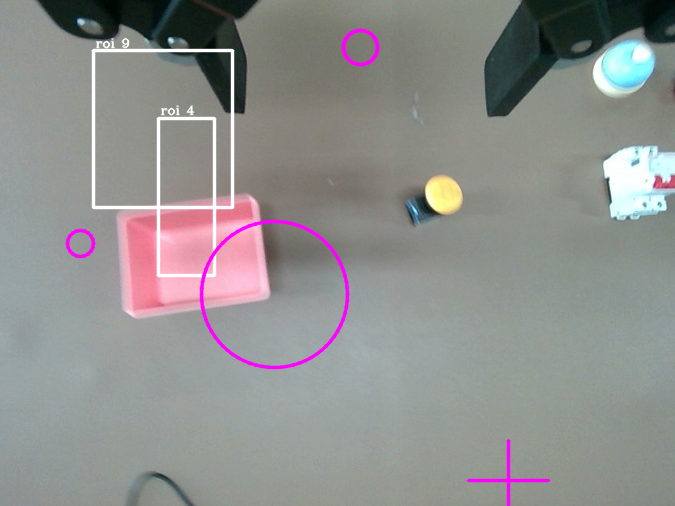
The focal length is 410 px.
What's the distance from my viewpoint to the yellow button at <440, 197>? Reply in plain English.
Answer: Approximately 44.4 cm.
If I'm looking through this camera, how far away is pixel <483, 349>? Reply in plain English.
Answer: Its depth is about 48.6 cm.
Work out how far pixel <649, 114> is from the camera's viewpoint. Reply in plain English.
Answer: That's 53.5 cm.
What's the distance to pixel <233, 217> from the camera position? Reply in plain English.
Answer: Close to 47.8 cm.
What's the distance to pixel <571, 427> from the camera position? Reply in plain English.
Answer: 47.6 cm or so.
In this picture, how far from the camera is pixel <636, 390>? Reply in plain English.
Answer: Approximately 48.4 cm.
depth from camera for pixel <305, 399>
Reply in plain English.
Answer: Maybe 47.3 cm.
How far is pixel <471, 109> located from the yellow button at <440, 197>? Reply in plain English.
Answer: About 16.6 cm.
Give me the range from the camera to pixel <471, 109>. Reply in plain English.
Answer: Its depth is about 53.0 cm.
